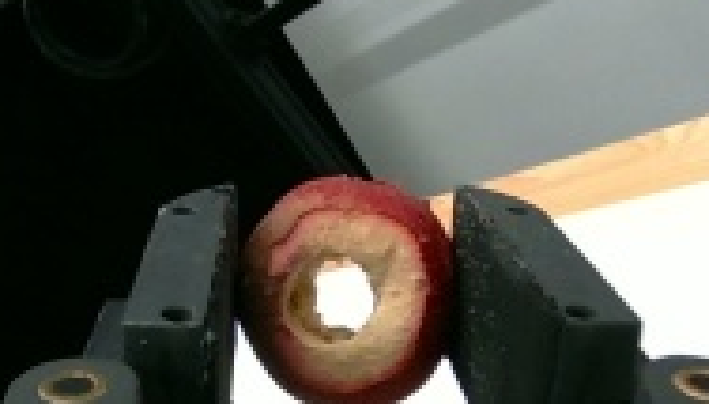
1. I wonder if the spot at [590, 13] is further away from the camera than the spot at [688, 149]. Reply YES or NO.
YES
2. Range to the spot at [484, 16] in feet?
~5.2 ft
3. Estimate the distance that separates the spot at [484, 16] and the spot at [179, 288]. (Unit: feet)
~5.2 ft
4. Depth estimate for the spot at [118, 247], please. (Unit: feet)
~4.7 ft
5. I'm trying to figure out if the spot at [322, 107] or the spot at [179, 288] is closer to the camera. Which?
the spot at [179, 288]
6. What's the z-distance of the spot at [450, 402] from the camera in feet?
~1.2 ft
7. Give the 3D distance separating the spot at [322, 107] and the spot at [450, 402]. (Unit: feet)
~4.7 ft
